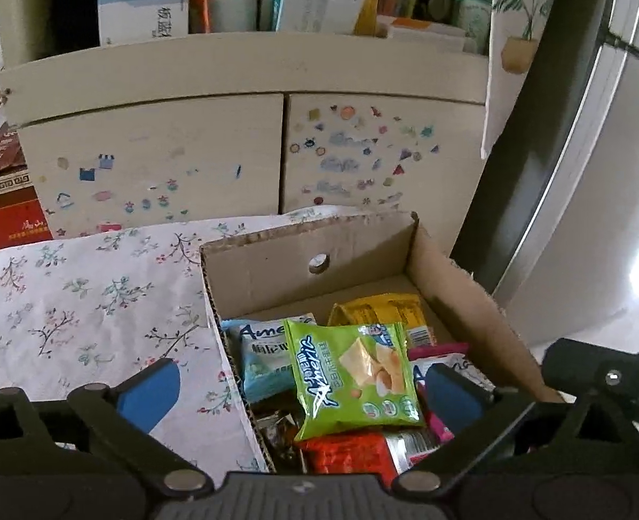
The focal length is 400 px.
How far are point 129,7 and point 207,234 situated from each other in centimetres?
23.6

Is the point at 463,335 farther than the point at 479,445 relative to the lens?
Yes

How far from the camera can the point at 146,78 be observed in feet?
0.960

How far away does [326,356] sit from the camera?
210mm

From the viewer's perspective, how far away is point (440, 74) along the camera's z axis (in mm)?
364

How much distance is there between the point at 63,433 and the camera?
0.250 feet

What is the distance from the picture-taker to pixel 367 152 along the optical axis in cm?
40.7

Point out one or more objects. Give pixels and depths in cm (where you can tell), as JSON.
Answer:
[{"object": "sticker-dotted cabinet", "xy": [210, 157], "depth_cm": 36.3}, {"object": "cardboard box", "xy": [456, 280], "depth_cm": 31.0}, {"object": "green Americ chip packet", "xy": [354, 377], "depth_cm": 20.9}, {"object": "flowered cloth", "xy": [50, 312], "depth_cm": 29.8}, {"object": "refrigerator", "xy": [637, 147]}]

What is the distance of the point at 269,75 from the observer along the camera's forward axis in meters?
0.325

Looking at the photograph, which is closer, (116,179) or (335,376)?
(335,376)

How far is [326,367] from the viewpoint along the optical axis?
206mm

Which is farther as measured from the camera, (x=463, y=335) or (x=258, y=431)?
(x=463, y=335)

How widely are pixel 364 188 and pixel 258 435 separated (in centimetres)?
31.5

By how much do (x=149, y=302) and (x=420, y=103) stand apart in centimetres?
32.5

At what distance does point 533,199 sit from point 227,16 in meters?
0.437

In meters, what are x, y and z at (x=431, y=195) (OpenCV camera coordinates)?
(0.138, -0.079, 0.475)

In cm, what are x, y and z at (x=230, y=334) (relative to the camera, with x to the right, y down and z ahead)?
(-5.7, 4.8, 24.9)

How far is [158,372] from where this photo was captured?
0.116m
